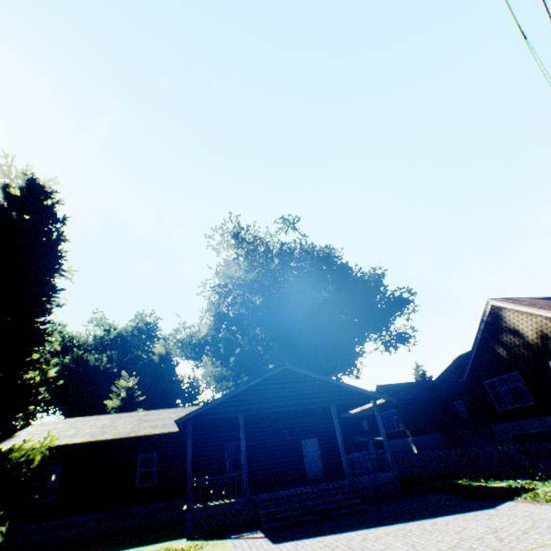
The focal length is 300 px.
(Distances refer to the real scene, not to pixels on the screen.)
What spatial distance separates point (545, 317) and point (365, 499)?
50.9 feet

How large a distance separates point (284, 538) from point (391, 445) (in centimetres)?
2802

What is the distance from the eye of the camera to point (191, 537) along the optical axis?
11.8m

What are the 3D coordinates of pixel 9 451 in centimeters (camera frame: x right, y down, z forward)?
(-601, 401, 643)

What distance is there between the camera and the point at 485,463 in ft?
64.7

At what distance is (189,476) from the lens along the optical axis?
506 inches

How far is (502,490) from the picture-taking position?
12.9 meters

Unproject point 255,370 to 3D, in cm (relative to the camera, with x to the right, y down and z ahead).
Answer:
(-195, 914, 2785)

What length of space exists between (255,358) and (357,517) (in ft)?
58.1

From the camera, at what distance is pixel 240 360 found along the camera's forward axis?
2864 centimetres

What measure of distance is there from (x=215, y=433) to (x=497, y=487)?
1474 cm

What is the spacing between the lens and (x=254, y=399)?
1523cm

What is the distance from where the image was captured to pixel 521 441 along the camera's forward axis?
65.4 ft

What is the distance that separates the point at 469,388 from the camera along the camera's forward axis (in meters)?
28.9

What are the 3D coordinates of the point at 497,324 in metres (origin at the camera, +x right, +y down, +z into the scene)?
(15.95, 3.61, 21.67)

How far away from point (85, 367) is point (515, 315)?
58.2 meters

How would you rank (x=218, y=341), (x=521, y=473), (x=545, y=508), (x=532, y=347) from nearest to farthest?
1. (x=545, y=508)
2. (x=521, y=473)
3. (x=532, y=347)
4. (x=218, y=341)

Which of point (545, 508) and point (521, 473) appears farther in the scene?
point (521, 473)

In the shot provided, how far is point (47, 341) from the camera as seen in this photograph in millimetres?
9061

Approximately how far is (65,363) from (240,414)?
162ft

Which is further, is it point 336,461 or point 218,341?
point 218,341

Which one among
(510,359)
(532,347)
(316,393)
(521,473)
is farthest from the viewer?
(510,359)

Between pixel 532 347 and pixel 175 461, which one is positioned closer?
pixel 175 461
